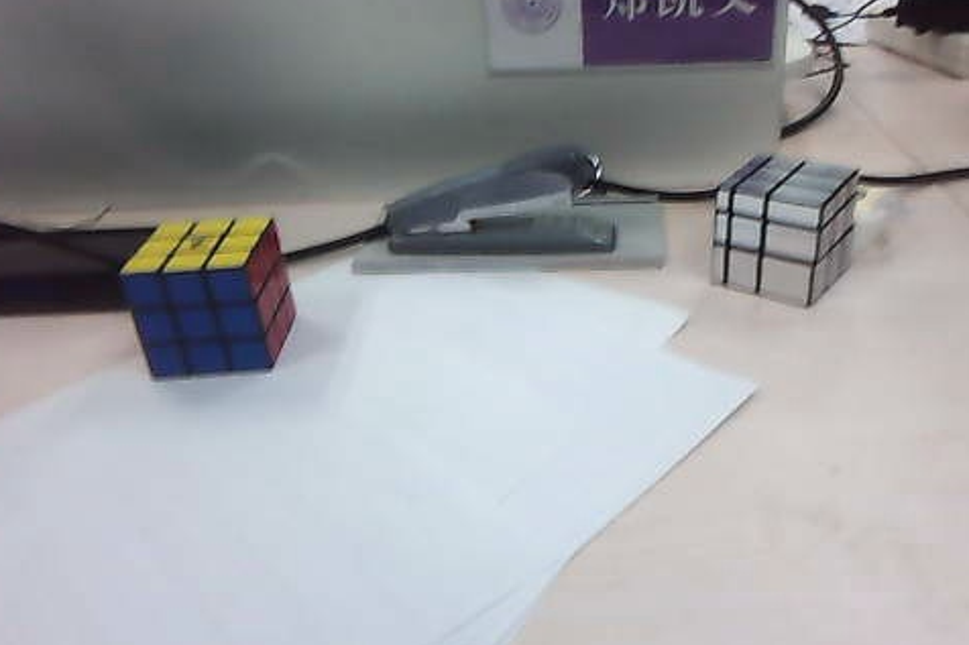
Query: I'm about to grab the silver cube. How wide is it in cm?
Result: 7.7 cm or so.
Query: How far is the silver cube from me, looking through this camera in cm?
Result: 46.4 cm.
